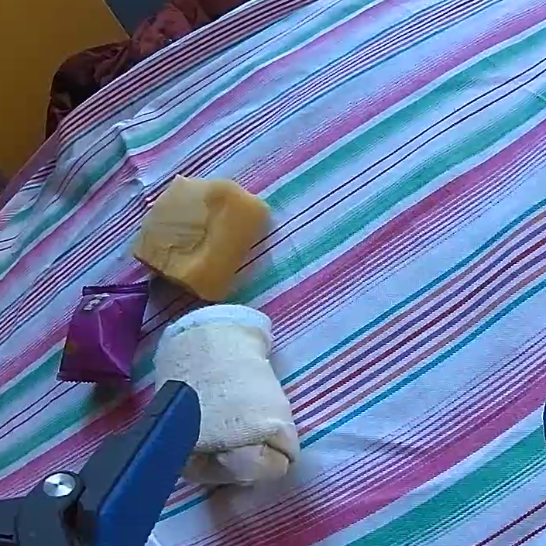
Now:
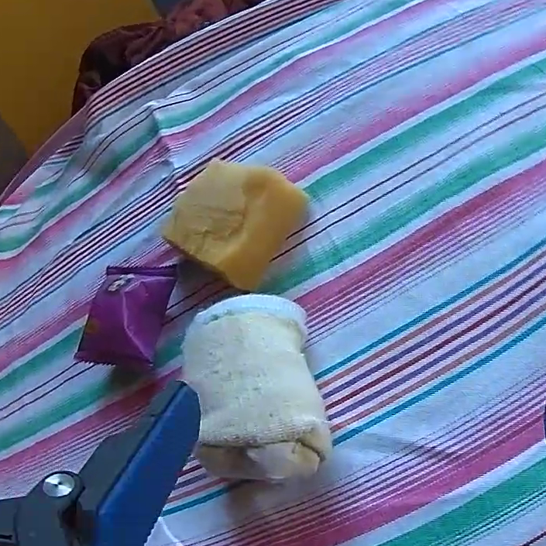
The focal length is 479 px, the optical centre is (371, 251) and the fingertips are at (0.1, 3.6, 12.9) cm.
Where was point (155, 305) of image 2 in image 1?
[130, 321]
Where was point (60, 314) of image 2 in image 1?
[41, 337]
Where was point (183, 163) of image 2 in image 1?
[151, 181]
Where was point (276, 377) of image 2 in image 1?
[242, 383]
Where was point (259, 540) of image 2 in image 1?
[238, 543]
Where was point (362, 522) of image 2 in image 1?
[335, 520]
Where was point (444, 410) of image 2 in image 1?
[408, 406]
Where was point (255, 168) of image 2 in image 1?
[217, 182]
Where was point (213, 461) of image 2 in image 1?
[189, 468]
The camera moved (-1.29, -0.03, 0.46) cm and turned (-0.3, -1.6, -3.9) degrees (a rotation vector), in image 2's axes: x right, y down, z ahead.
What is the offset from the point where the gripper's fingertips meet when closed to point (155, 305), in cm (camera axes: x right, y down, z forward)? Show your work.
In image 1: (130, 321)
Lens distortion: too large to triangulate
Depth by eye: about 23.3 cm
Right of the camera: about -11.4 cm
Down from the camera: about 2.8 cm
From the fingertips = (right, down, depth) - fingertips = (-11.4, 2.8, 23.3) - (0.1, 3.6, 12.9) = (-11.5, -0.8, 10.4) cm
Between the fingers? no
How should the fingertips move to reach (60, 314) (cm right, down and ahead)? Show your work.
In image 1: (41, 337)
Lens distortion: too large to triangulate
Depth by eye: about 27.5 cm
Right of the camera: about -21.3 cm
Down from the camera: about 4.3 cm
From the fingertips = (right, down, depth) - fingertips = (-21.3, 4.3, 27.5) - (0.1, 3.6, 12.9) = (-21.4, 0.7, 14.6) cm
Between the fingers? no
